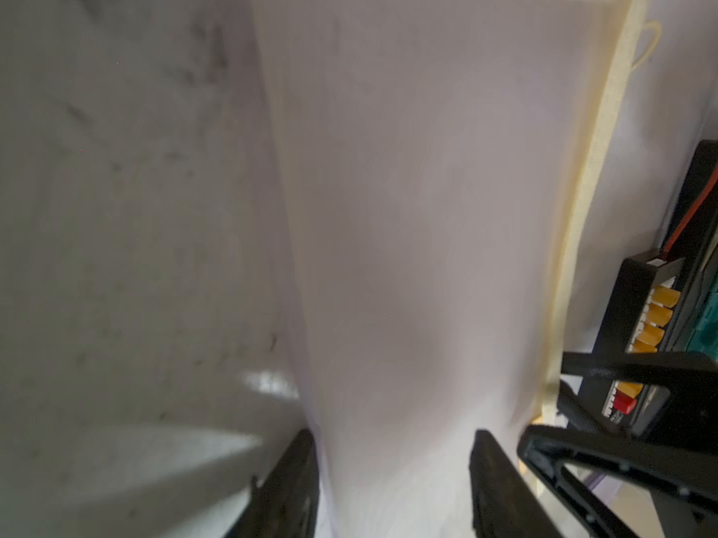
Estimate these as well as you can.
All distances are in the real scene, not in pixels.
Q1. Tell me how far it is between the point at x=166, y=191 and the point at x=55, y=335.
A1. Approx. 1.2 in.

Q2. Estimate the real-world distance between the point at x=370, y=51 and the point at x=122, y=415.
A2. Approx. 3.4 in.

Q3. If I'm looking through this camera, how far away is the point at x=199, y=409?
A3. Approx. 3.3 in.

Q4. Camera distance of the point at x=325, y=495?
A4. Approx. 4.5 in.

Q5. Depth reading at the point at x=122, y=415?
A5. Approx. 3.0 in.

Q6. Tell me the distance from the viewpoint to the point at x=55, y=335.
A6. Approx. 2.6 in.

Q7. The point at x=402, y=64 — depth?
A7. Approx. 2.8 in.

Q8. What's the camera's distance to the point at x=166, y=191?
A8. Approx. 2.6 in.

